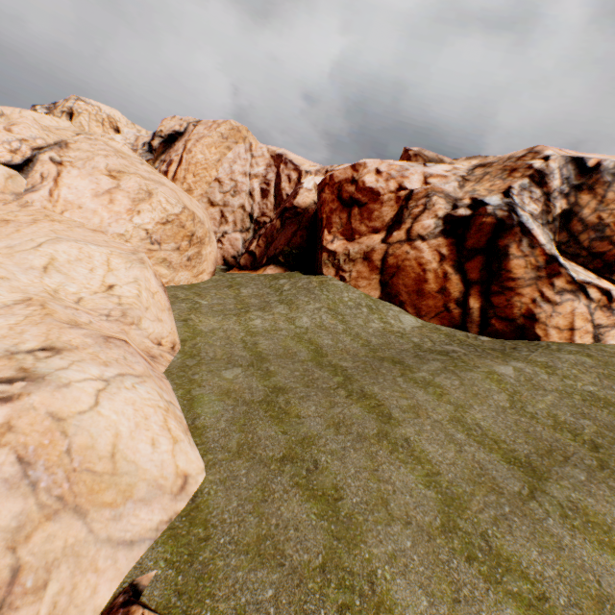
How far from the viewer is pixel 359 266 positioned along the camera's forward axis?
2475 centimetres

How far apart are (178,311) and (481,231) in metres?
20.3

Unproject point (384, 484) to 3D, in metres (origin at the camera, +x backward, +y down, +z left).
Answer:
(-8.14, 4.69, -2.05)

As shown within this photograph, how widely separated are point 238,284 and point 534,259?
20820 mm

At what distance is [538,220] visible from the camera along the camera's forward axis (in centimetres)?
2017

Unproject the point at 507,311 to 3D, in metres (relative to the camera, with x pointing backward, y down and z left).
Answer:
(-19.77, 0.28, -12.88)

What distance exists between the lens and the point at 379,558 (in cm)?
636

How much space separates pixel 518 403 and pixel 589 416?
241 centimetres

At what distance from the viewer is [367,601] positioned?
5629mm

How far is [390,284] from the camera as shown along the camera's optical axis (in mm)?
23656

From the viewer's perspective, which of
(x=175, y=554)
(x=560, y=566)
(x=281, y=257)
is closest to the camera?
(x=175, y=554)

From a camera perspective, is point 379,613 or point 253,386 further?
point 253,386

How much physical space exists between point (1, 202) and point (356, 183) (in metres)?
26.5

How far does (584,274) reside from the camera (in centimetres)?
1908

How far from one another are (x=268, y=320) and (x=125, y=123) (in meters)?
82.7

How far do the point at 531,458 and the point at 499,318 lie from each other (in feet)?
40.8

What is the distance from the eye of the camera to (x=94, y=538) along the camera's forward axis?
227 inches

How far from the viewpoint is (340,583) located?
5840mm

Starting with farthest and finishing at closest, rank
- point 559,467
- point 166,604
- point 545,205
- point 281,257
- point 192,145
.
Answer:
point 192,145
point 281,257
point 545,205
point 559,467
point 166,604

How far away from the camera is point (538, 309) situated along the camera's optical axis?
1902cm

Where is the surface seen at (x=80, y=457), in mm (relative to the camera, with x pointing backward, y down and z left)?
(-6477, 3167, 4787)

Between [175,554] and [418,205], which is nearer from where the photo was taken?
[175,554]

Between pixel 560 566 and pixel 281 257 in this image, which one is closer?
pixel 560 566
